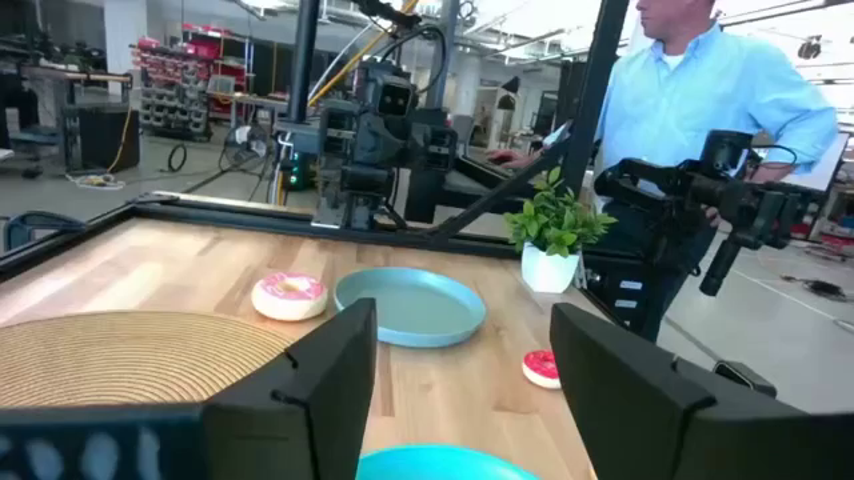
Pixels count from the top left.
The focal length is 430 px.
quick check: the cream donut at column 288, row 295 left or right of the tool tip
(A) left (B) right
(A)
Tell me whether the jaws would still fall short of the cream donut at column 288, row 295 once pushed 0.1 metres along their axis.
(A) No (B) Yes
(B)
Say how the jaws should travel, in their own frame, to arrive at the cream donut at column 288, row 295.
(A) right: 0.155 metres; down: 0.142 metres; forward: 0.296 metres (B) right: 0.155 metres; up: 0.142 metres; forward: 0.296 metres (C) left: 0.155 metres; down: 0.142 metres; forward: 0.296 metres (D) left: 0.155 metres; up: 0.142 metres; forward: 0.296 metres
(C)
